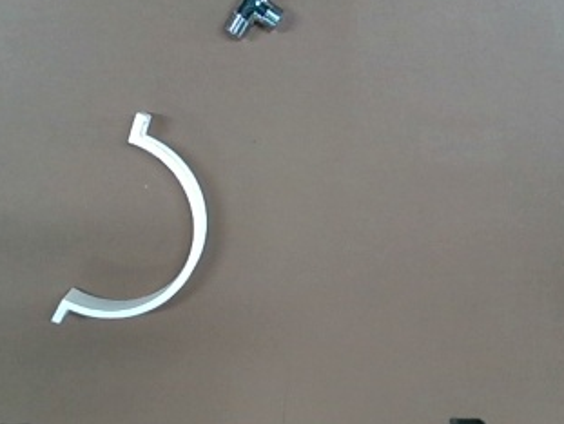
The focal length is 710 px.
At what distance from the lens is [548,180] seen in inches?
22.97

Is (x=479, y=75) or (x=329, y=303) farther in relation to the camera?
(x=329, y=303)

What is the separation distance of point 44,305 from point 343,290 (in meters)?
0.261

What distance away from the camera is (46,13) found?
0.573m

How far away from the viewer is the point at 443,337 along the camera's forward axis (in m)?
0.613

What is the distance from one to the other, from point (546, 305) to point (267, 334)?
0.241m

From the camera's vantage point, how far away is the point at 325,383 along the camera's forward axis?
2.051 ft

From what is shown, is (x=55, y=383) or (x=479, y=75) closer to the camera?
(x=479, y=75)

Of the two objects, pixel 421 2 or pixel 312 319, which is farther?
pixel 312 319

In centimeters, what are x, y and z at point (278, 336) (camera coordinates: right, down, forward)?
(-0.3, 10.7, 61.8)

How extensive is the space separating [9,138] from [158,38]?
153mm

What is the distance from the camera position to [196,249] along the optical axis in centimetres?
59.2

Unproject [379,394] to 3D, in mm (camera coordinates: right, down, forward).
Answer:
(86, 159, 625)

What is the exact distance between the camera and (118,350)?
62.6 centimetres

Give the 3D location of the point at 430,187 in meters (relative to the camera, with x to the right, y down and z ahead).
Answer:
(0.125, -0.021, 0.589)

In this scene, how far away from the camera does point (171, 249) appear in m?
0.607

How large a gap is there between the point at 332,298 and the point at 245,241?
0.089 meters

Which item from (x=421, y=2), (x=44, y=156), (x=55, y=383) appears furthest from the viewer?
(x=55, y=383)

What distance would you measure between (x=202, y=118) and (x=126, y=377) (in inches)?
9.45

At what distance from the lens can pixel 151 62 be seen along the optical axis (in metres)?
0.577

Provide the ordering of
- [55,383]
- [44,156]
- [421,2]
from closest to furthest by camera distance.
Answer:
1. [421,2]
2. [44,156]
3. [55,383]

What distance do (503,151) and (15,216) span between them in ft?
1.370

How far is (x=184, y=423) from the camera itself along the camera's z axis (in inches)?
25.09
